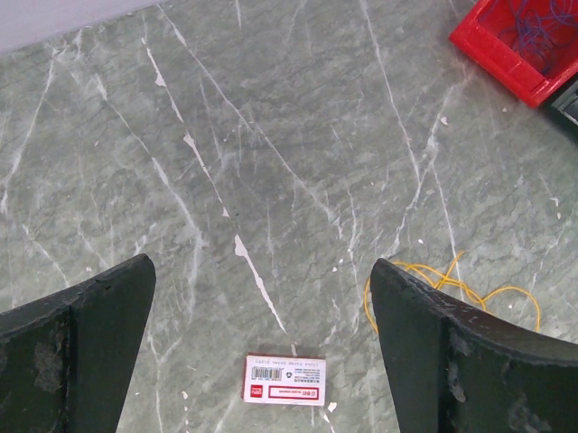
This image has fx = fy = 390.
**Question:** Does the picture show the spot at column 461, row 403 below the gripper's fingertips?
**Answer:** Yes.

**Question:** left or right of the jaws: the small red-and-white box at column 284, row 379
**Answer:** Right.

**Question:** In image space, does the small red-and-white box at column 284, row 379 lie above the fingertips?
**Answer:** No.

